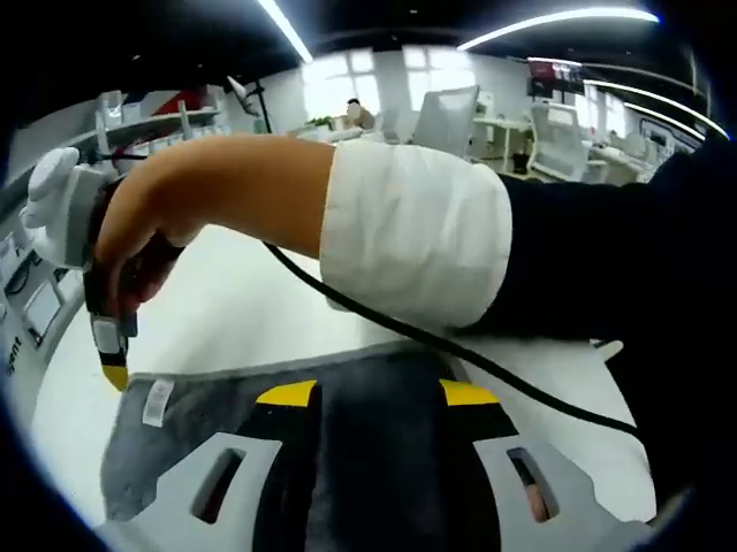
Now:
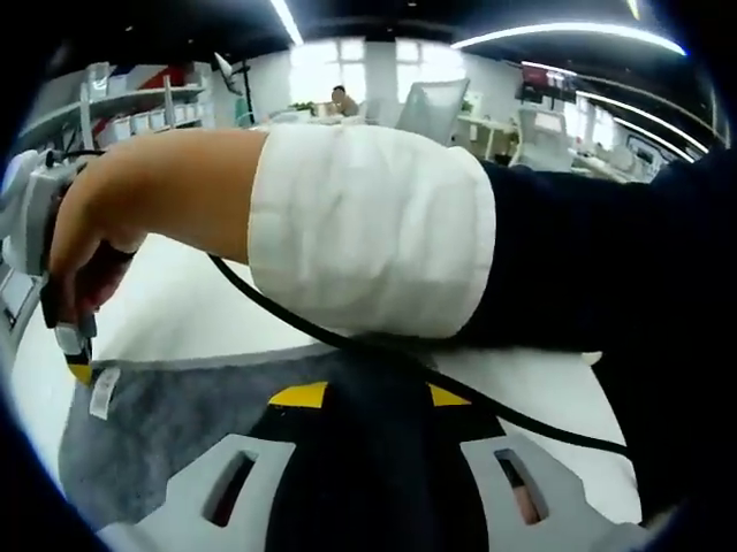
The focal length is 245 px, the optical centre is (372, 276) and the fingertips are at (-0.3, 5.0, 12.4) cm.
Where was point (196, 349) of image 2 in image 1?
[250, 357]
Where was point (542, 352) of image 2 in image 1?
[559, 340]
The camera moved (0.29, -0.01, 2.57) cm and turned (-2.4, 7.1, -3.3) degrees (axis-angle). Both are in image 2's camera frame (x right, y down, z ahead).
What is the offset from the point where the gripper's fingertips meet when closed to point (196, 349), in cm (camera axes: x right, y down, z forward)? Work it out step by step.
Same point in image 1: (250, 357)
Lens distortion: too large to triangulate
Estimated depth ≈ 13.8 cm
Right of the camera ≈ -12.8 cm
Down from the camera ≈ 5.3 cm
From the fingertips = (right, down, depth) - fingertips = (-12.8, 5.3, 13.8) - (-0.3, 5.0, 12.4) = (-12.5, 0.3, 1.4) cm
Between the fingers? no
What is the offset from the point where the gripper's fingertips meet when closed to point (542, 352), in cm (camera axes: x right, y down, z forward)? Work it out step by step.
Same point in image 1: (559, 340)
Lens distortion: too large to triangulate
Estimated depth ≈ 13.0 cm
Right of the camera ≈ 11.5 cm
Down from the camera ≈ 5.2 cm
From the fingertips = (right, down, depth) - fingertips = (11.5, 5.2, 13.0) - (-0.3, 5.0, 12.4) = (11.8, 0.2, 0.6) cm
Between the fingers? no
